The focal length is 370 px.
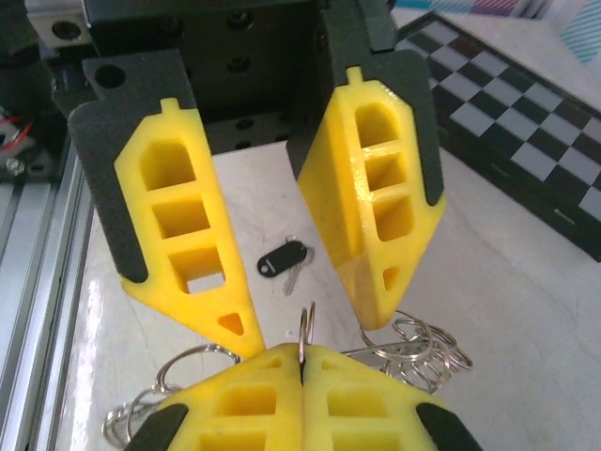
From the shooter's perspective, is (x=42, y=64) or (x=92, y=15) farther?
(x=42, y=64)

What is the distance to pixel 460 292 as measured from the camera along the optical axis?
34.2cm

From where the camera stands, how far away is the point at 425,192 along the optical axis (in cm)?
9.5

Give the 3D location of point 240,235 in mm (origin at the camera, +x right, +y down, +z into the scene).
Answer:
(-51, 8, 340)

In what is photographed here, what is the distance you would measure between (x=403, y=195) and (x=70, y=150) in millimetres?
367

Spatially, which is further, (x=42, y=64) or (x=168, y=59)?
(x=42, y=64)

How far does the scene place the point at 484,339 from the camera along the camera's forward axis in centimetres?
32.1

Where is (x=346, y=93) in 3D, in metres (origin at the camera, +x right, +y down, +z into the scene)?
(0.012, -0.032, 0.089)

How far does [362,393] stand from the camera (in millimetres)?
71

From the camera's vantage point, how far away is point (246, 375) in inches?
2.93

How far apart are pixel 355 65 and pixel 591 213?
0.395 meters

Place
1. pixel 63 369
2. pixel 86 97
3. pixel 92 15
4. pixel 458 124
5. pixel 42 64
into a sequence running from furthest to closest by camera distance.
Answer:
1. pixel 458 124
2. pixel 42 64
3. pixel 63 369
4. pixel 86 97
5. pixel 92 15

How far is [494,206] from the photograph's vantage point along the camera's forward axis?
1.331 feet

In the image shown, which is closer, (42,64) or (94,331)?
(94,331)

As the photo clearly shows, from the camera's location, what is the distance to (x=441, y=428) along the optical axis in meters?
0.057

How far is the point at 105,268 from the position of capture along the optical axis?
30.4cm

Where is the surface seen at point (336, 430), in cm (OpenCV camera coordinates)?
(0.6, 3.2, 5.8)

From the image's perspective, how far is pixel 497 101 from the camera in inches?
17.39

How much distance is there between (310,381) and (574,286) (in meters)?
0.404

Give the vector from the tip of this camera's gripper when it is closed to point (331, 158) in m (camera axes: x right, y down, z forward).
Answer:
(0.008, -0.054, 0.009)

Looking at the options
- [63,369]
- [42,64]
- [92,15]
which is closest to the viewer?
[92,15]

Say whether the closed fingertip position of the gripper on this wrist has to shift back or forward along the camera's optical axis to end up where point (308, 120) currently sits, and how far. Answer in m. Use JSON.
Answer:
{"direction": "forward", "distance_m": 0.021}

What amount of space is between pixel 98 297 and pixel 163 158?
9.99 inches

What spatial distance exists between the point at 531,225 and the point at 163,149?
427mm

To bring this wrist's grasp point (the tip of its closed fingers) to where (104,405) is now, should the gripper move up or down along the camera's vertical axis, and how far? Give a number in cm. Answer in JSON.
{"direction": "down", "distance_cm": 8.9}

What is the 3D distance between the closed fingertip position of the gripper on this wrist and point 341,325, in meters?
0.225

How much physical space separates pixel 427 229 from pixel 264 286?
0.235 m
